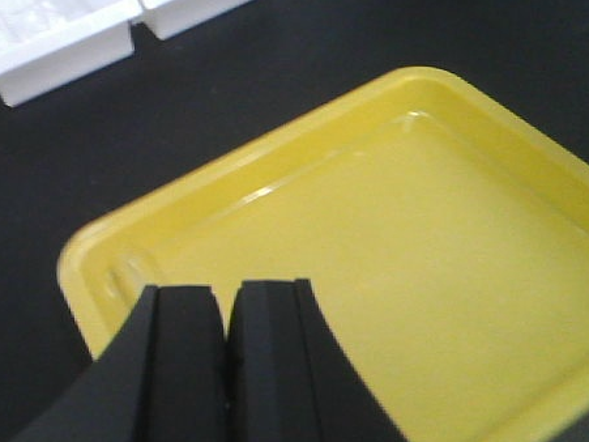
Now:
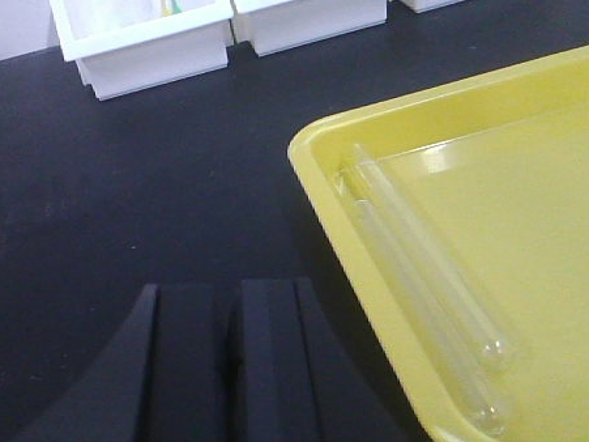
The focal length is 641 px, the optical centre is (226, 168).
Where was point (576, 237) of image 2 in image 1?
hidden
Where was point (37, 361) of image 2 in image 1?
out of view
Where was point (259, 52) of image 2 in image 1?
[10, 104]
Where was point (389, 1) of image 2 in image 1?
[134, 28]
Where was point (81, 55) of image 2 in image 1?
out of view
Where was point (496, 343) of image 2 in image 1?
out of view
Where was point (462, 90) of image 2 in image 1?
[208, 180]
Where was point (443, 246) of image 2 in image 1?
hidden
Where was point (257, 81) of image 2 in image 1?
[14, 146]
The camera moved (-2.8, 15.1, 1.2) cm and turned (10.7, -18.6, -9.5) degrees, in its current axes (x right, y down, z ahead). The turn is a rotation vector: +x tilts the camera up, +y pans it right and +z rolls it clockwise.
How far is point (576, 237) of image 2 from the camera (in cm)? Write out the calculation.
Match in image 1: hidden, so can't triangulate
Depth ≈ 32.8 cm
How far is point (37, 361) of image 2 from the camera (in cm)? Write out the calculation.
Match in image 1: out of view, so can't triangulate
Depth ≈ 33.6 cm
